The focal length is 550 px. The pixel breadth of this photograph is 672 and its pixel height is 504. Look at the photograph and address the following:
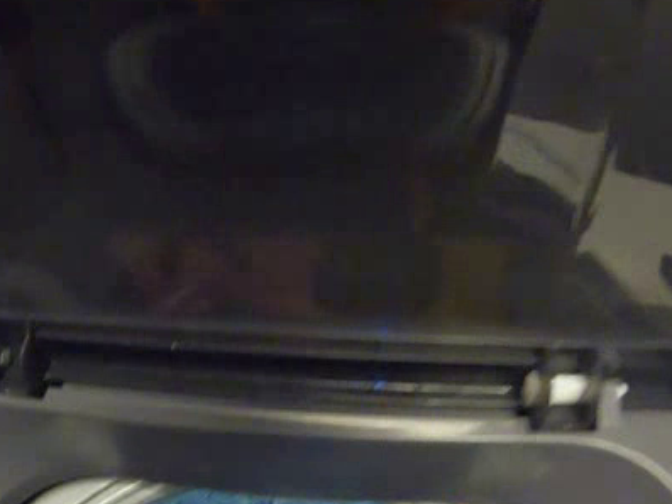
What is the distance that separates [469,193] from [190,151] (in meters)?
0.076

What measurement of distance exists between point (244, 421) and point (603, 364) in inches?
5.10

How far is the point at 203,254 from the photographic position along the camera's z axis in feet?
0.533

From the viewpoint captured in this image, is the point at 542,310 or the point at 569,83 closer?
the point at 569,83

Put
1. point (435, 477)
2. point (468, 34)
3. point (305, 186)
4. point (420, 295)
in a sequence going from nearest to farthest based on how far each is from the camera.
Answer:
point (468, 34), point (305, 186), point (420, 295), point (435, 477)

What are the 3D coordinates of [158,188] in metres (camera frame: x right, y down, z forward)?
(-0.049, -0.021, 0.149)

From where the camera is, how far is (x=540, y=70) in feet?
0.411

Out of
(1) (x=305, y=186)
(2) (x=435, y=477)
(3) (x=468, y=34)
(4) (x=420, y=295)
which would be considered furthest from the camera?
(2) (x=435, y=477)

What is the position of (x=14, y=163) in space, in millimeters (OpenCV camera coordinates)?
(-94, -33, 143)

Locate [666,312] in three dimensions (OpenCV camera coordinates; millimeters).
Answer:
(116, 20, 168)

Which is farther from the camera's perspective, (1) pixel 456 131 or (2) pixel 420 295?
(2) pixel 420 295

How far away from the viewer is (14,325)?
0.181 metres

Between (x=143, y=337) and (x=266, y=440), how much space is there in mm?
60

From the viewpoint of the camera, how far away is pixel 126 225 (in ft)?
0.514

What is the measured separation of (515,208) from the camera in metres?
0.150

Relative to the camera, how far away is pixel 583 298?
16.6cm

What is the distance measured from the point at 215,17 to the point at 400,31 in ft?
0.141

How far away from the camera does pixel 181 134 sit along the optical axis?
13.9 cm

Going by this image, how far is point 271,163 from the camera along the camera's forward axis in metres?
0.144

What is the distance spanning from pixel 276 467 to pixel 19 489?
0.123m

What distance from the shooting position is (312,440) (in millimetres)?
176

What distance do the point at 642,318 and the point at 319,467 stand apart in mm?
132

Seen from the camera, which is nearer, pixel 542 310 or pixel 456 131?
pixel 456 131
